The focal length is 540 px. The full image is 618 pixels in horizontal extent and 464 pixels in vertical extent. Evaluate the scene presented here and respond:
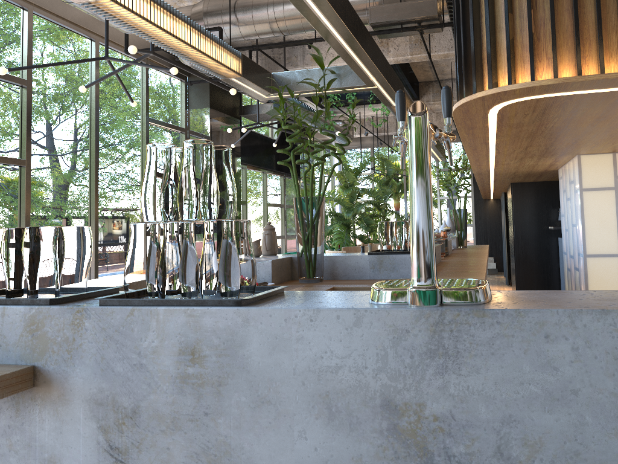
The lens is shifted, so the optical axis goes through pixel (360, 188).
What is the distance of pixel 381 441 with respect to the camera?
116cm

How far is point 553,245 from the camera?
8725mm

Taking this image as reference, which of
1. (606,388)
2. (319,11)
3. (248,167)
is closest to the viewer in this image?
(606,388)

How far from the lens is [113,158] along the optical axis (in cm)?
673

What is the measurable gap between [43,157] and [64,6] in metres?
1.71

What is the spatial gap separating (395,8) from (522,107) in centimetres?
250

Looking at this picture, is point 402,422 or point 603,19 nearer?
point 402,422

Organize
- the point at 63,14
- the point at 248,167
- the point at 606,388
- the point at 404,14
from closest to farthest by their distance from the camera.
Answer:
the point at 606,388, the point at 404,14, the point at 63,14, the point at 248,167

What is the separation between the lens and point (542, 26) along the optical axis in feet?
8.74

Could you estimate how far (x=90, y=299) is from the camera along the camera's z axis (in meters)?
1.51

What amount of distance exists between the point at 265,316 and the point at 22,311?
69 cm

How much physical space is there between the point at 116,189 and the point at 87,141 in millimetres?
738

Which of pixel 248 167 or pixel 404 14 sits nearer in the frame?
pixel 404 14

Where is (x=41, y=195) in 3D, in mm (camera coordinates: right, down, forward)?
(-3340, 67, 5626)

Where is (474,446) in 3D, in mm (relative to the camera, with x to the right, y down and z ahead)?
(240, 537, 1117)

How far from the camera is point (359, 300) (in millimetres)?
1315

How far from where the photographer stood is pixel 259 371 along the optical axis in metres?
1.24

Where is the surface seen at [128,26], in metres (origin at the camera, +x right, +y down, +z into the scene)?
(-1.05, -0.73, 2.42)

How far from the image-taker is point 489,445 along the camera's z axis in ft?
3.64

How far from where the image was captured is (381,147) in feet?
52.6

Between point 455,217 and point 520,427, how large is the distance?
19.9ft

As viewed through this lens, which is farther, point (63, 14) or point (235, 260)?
point (63, 14)

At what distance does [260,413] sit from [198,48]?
208cm
